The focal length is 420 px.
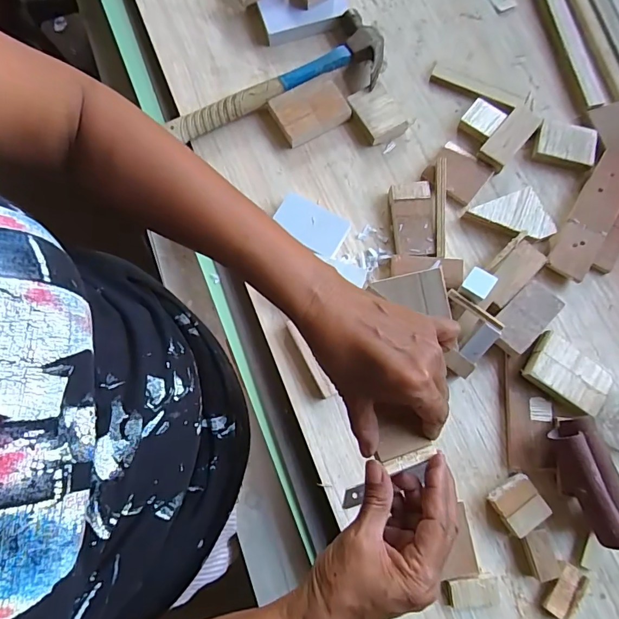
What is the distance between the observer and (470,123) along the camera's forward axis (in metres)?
0.497

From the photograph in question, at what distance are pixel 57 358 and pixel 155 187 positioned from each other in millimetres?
137

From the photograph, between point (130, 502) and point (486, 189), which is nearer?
point (130, 502)

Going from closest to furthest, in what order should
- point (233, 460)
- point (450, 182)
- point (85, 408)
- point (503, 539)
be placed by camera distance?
point (85, 408)
point (233, 460)
point (503, 539)
point (450, 182)

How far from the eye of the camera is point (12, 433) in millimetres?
151

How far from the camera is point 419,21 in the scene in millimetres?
551

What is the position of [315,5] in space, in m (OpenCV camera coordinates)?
(0.008, -0.379, 0.526)

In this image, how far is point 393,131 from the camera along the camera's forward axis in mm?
501

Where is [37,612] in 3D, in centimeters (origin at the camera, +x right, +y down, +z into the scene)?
(-9.6, 10.7, 14.9)

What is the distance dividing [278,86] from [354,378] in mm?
399

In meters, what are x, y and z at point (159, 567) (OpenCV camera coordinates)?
(-0.103, 0.176, 0.288)

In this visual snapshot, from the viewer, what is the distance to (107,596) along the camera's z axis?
0.244 m

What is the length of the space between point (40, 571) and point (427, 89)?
58.1 cm

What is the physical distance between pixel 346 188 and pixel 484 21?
0.301 meters

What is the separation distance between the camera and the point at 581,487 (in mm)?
379

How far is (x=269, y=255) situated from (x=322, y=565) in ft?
0.644

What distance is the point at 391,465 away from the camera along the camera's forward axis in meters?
0.283

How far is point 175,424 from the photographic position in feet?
0.843

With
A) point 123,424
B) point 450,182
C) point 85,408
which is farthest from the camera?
point 450,182

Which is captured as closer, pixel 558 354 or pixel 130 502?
pixel 130 502

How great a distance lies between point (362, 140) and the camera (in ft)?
1.666

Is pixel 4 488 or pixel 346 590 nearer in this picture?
pixel 4 488

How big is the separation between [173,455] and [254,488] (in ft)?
0.802
